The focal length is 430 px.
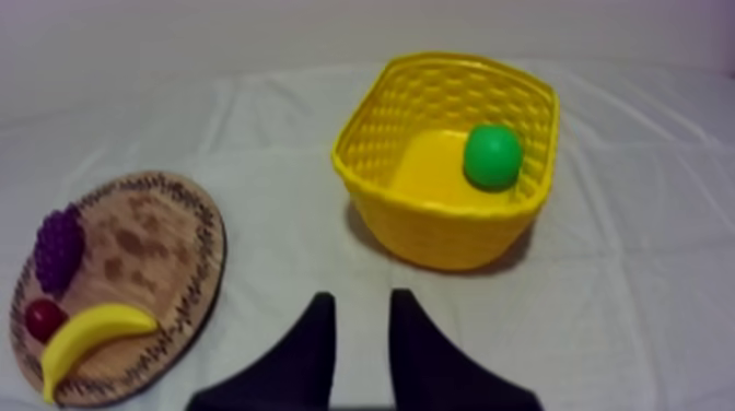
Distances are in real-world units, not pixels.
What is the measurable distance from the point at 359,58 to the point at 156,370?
1.635 feet

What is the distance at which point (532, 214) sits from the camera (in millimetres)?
310

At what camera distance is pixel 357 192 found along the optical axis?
1.087 feet

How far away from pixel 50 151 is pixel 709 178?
0.996 metres

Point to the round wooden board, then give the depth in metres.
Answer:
(142, 235), 0.431 metres

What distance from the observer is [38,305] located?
1.088ft

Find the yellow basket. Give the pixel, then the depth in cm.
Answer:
(438,235), 32.6 cm

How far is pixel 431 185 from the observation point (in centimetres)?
45.0

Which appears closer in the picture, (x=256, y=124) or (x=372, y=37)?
(x=256, y=124)

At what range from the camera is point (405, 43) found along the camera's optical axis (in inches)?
23.41

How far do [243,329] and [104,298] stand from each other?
17.5 centimetres

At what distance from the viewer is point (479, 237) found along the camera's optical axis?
0.324m

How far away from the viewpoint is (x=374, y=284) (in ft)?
1.247

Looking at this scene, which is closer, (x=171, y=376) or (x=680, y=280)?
(x=171, y=376)

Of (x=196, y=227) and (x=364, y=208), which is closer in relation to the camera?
(x=364, y=208)

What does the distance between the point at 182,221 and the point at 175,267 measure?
0.058 meters

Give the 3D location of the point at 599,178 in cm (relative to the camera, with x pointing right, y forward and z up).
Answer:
(25.4, 44.4, 3.3)

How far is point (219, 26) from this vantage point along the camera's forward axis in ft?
1.840

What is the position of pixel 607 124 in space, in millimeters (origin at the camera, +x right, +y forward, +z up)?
(305, 504, 112)

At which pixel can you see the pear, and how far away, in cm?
(493, 156), 40.8 cm
